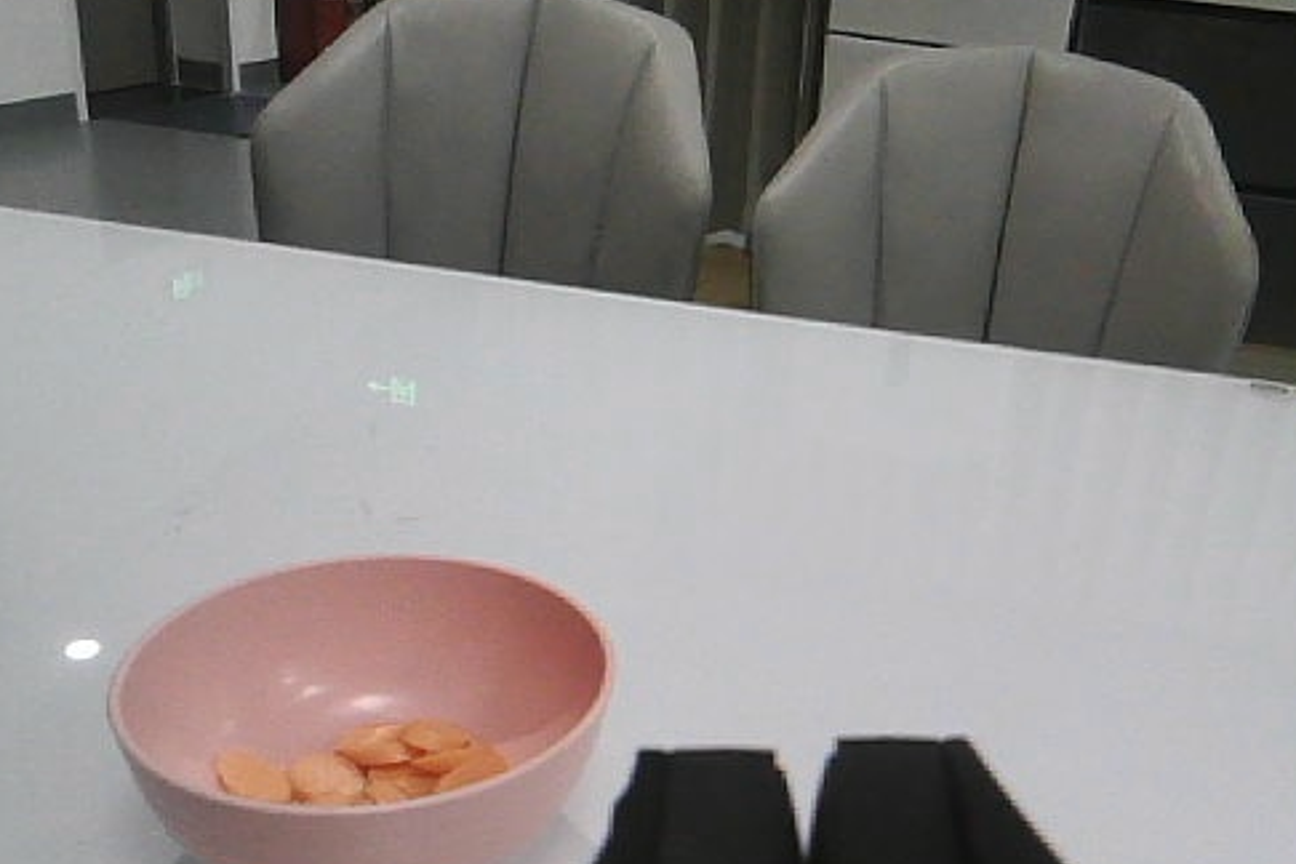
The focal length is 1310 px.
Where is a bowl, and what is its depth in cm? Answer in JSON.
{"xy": [305, 654], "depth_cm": 42.1}
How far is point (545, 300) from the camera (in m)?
0.91
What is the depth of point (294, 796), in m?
0.39
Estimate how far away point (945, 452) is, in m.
0.72
